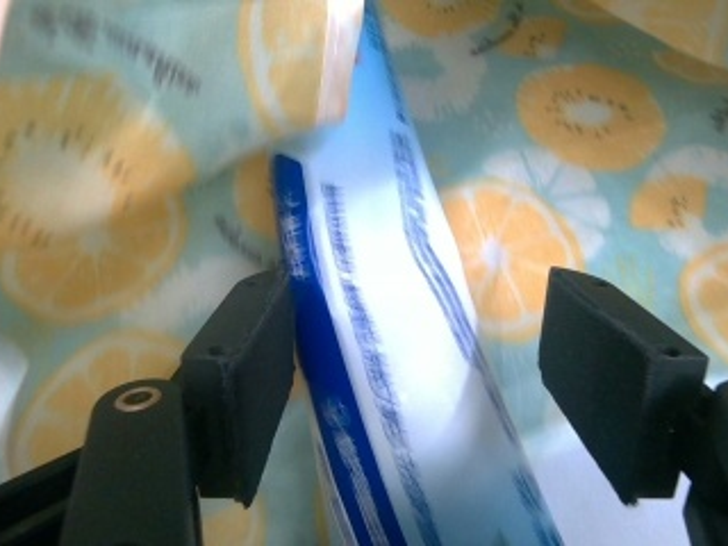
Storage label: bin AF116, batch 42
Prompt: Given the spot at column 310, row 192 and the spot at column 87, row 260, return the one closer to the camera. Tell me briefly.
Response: It looks like the spot at column 310, row 192 is nearer.

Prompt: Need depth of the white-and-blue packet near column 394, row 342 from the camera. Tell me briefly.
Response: Its depth is about 8.5 centimetres.

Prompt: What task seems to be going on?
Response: Grasping a packet.

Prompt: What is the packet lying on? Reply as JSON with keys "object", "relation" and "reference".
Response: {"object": "packet", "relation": "on", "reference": "patterned cloth"}

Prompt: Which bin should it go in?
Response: It should go in bin AF116.

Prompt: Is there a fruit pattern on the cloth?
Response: Yes, there is.

